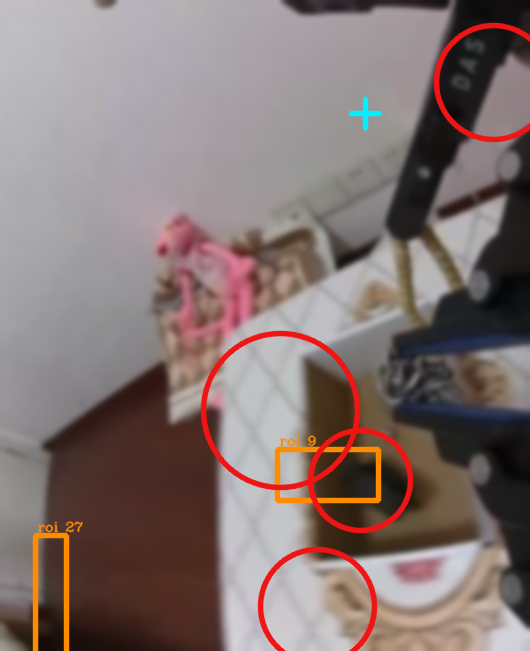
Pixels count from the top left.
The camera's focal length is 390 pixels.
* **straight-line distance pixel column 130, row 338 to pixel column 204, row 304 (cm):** 39.9
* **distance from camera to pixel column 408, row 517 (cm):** 27.3
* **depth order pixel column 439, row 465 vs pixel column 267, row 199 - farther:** pixel column 267, row 199
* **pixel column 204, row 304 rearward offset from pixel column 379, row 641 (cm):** 80.8
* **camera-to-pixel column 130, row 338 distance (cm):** 128.7
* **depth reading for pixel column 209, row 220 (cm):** 91.8
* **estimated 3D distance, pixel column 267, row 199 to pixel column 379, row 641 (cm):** 85.0
